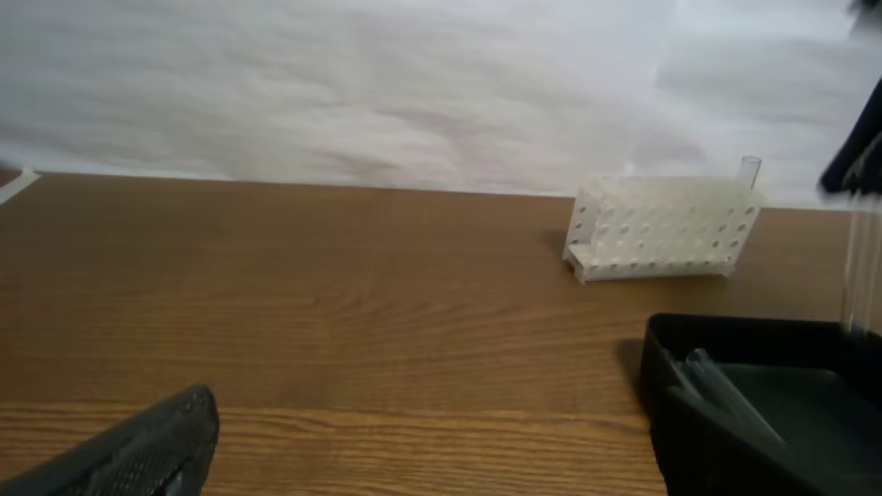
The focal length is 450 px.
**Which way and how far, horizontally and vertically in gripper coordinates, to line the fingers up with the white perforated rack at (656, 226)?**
Move 8.4 inches to the right and 3.9 inches down.

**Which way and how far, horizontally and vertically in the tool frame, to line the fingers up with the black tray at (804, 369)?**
To center the black tray at (804, 369) on the tool axis, the gripper moves 11.6 inches to the right and 6.7 inches down.

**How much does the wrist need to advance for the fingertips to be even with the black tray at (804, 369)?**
I'd say 8.4 inches.

